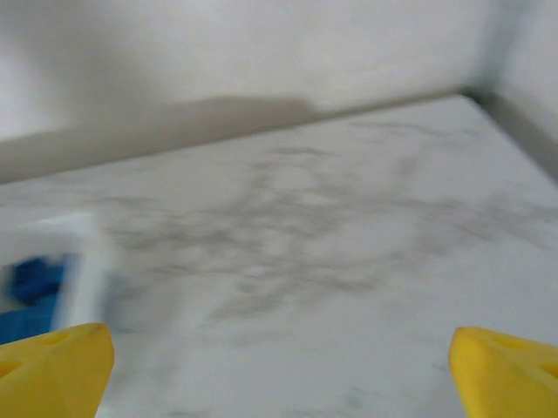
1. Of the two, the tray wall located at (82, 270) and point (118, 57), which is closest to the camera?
the tray wall located at (82, 270)
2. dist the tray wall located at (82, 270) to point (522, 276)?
about 0.379 m
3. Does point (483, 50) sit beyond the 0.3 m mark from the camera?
yes
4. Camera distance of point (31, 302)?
about 0.300 m
